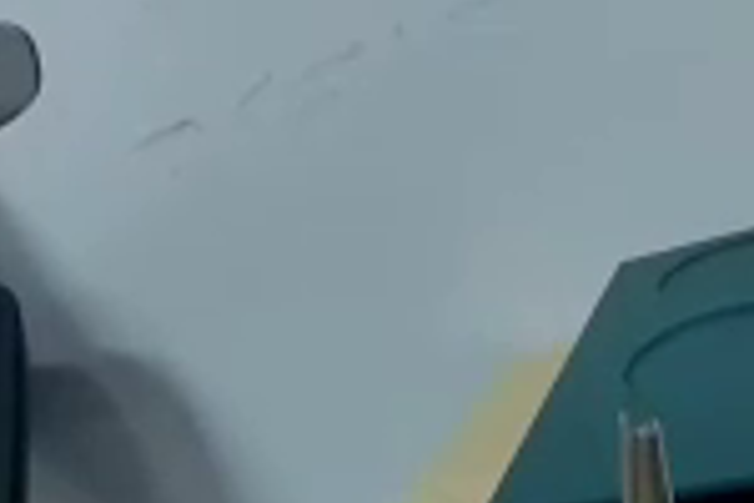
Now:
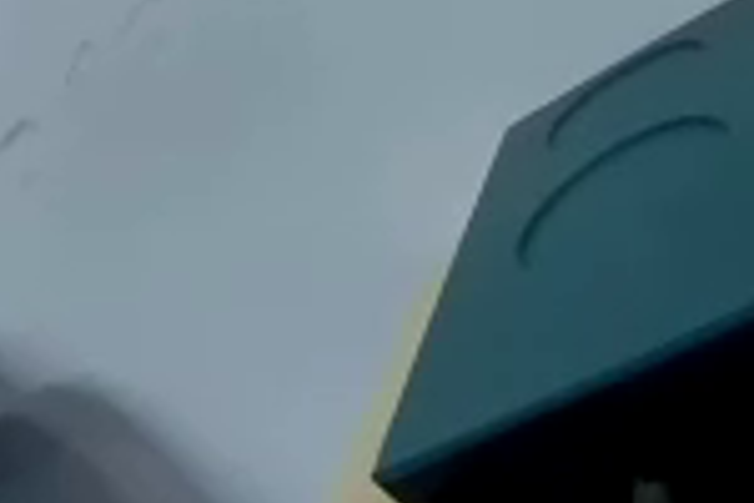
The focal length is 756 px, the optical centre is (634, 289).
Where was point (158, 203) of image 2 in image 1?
[286, 229]
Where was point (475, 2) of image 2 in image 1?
[618, 147]
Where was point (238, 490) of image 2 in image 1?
[262, 502]
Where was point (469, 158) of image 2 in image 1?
[574, 275]
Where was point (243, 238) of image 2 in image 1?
[352, 283]
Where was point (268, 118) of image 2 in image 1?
[410, 189]
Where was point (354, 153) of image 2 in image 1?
[475, 241]
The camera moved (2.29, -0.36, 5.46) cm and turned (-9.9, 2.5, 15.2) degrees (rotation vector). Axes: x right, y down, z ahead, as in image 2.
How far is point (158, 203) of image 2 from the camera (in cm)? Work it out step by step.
In image 1: (286, 229)
Lens distortion: too large to triangulate
Depth by eye ≈ 46.4 cm
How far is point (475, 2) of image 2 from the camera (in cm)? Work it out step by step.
In image 1: (618, 147)
Lens distortion: too large to triangulate
Depth by eye ≈ 39.1 cm
